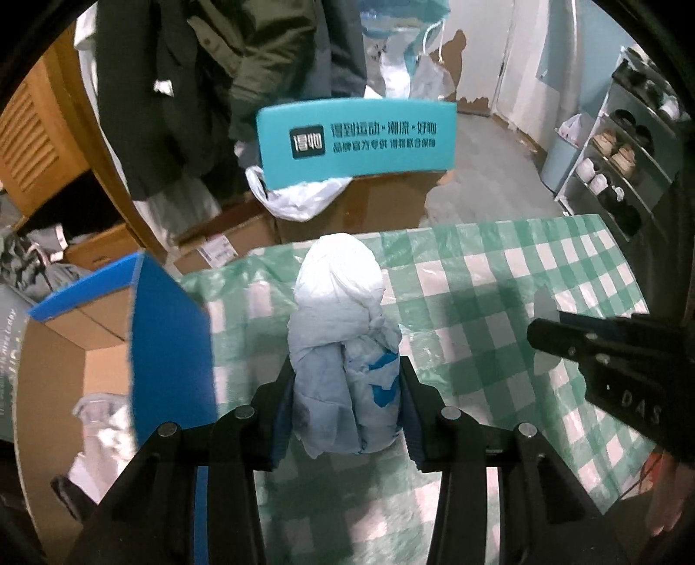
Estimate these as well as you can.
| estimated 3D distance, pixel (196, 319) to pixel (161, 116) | 39.3 cm |
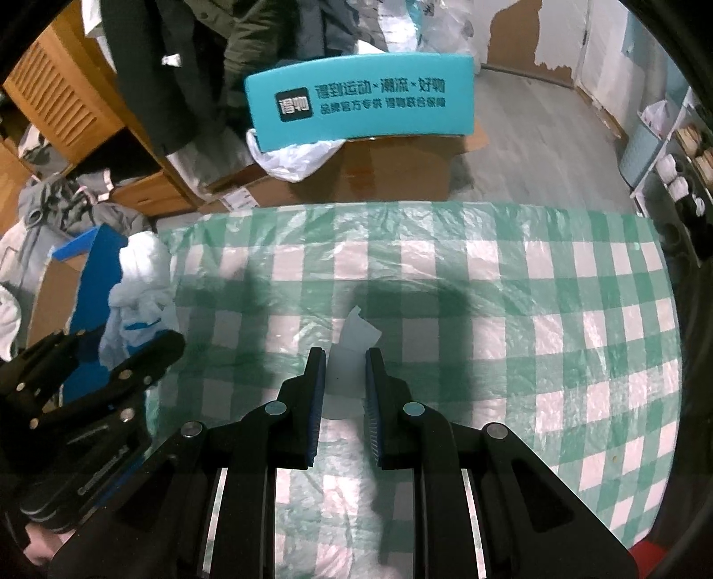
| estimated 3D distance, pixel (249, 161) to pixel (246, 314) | 66.2 cm |
